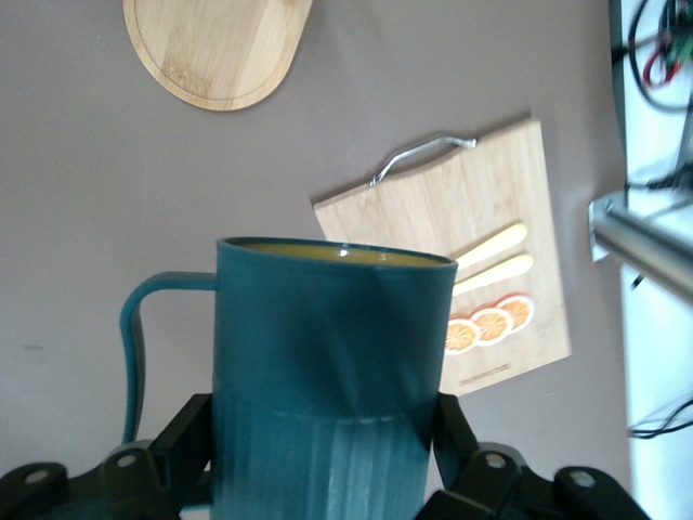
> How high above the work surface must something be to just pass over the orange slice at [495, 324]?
It reaches 0.025 m.
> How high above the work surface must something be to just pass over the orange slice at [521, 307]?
It reaches 0.022 m.
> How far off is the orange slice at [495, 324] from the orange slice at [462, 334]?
Best guess: 0.041 m.
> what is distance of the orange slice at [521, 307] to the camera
Looks like 0.509 m.
